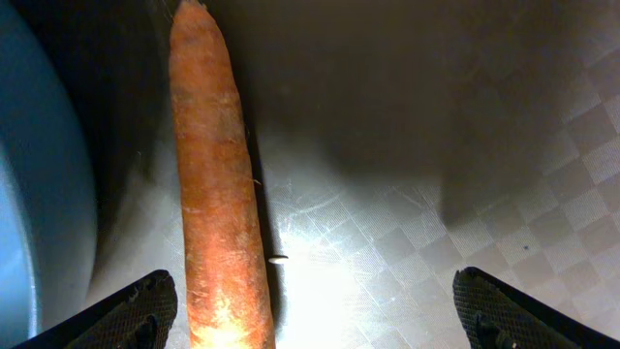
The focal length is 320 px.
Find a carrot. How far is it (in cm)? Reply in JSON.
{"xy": [231, 323], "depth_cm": 9.8}
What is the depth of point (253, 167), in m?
0.110
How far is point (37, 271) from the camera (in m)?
0.068
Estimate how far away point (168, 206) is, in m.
0.116
